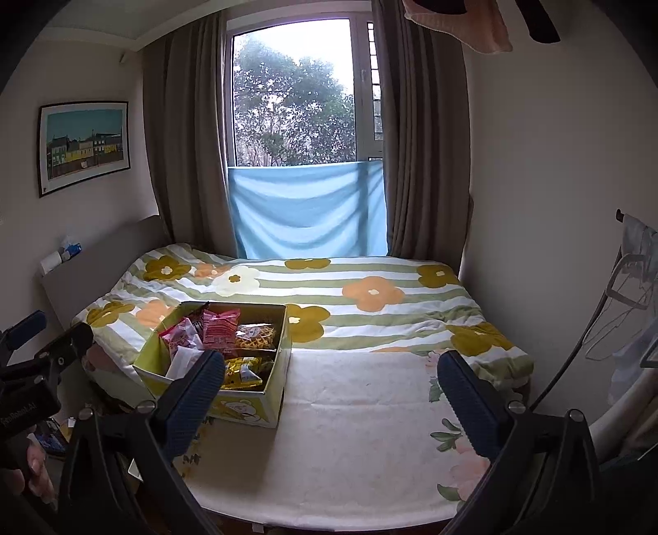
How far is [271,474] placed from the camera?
323 millimetres

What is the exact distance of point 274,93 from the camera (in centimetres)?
131.5

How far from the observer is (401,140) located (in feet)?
4.073

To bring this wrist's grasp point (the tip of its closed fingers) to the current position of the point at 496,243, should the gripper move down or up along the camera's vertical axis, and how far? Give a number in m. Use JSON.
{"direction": "up", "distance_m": 0.224}

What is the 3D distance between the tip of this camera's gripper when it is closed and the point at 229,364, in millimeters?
347

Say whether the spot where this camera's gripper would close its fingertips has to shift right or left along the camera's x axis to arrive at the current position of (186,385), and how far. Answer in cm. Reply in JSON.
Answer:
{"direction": "left", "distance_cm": 5.6}

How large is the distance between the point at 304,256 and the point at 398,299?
0.870 metres

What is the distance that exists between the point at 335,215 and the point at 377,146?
547 millimetres

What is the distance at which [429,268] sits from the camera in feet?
4.377

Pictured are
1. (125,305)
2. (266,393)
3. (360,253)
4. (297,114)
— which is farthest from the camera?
(360,253)

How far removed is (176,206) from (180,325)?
1364mm

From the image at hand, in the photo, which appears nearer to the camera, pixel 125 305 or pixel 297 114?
pixel 125 305

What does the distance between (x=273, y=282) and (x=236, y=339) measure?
809 mm

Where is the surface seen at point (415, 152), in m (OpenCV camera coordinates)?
(0.491, -0.735, 1.249)

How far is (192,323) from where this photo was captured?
20.73 inches

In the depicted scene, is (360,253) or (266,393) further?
(360,253)

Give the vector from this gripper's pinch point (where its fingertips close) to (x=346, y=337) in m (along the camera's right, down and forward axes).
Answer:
(0.058, 0.172, 0.788)

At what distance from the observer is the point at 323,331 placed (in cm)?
95.7

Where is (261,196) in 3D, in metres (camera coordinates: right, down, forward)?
(-0.467, -0.572, 1.614)

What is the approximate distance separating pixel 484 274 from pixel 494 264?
0.394 ft

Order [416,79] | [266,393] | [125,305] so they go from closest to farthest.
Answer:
1. [266,393]
2. [125,305]
3. [416,79]

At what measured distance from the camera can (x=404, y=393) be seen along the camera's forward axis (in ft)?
1.555

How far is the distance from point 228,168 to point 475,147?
1553 mm

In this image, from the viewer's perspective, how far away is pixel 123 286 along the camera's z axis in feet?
3.456

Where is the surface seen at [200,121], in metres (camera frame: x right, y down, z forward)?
(-0.819, -1.001, 1.198)

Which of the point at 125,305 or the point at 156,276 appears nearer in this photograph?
the point at 125,305

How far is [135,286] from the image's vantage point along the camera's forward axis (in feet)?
3.546
